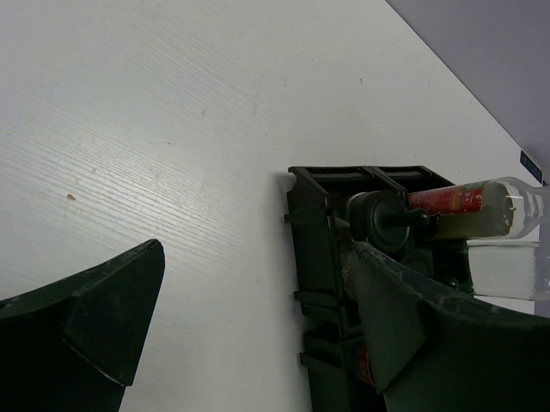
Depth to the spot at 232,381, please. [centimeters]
34.1 centimeters
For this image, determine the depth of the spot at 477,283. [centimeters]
41.2 centimeters
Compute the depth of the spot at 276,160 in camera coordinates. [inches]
15.6 inches
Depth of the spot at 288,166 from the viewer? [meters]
0.406 meters
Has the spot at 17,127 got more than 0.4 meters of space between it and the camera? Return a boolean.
False
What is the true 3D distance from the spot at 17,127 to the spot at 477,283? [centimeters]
50.8 centimeters
